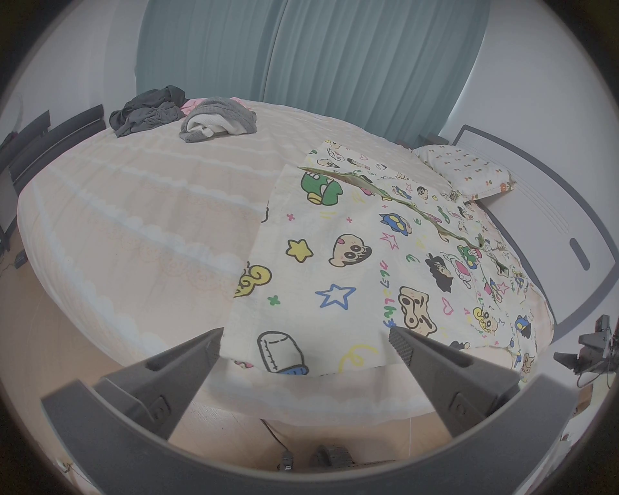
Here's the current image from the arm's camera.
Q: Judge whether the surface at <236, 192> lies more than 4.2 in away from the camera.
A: Yes
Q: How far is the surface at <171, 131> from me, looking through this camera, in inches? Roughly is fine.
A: Maybe 12 in.
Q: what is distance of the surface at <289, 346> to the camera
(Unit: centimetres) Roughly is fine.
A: About 9 cm from the camera.
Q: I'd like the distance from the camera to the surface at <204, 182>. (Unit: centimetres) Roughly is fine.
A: 18 cm.
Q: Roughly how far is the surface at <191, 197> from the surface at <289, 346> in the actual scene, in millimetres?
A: That's roughly 176 mm.
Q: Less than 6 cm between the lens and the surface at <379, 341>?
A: No
